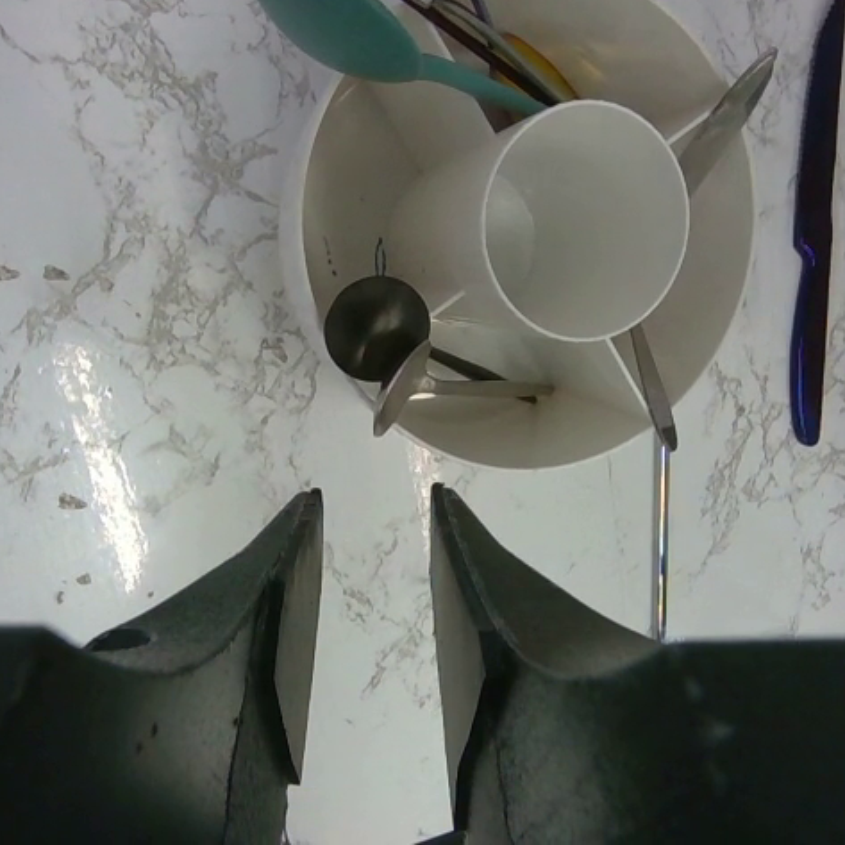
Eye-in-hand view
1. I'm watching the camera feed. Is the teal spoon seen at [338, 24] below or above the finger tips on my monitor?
The teal spoon seen at [338, 24] appears above the finger tips in the image.
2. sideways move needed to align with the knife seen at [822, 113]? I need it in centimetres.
It's 21.0cm to the right.
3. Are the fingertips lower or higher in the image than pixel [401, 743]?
The fingertips are higher in the image.
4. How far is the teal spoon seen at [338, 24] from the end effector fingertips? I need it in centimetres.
I'd put it at 9.9cm.
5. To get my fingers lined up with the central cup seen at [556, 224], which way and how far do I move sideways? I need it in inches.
2.6in to the right or so.
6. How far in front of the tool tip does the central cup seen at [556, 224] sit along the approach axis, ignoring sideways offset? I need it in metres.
0.135m in the pointing direction.
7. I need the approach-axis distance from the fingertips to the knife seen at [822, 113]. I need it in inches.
About 9.4in along the axis.
